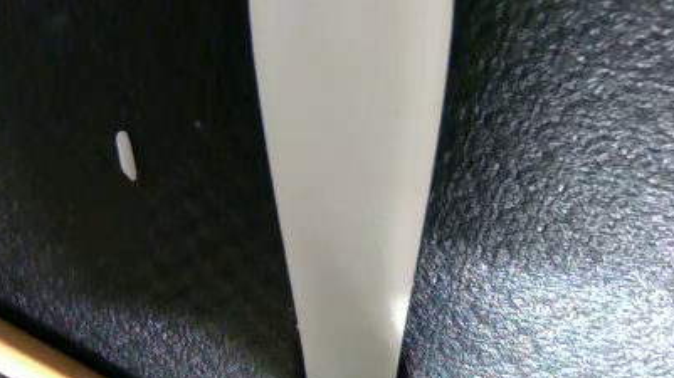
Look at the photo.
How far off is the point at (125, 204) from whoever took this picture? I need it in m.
0.083

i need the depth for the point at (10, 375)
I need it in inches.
3.9

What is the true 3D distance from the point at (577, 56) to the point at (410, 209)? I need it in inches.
1.1

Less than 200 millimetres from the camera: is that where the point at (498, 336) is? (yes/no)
Yes

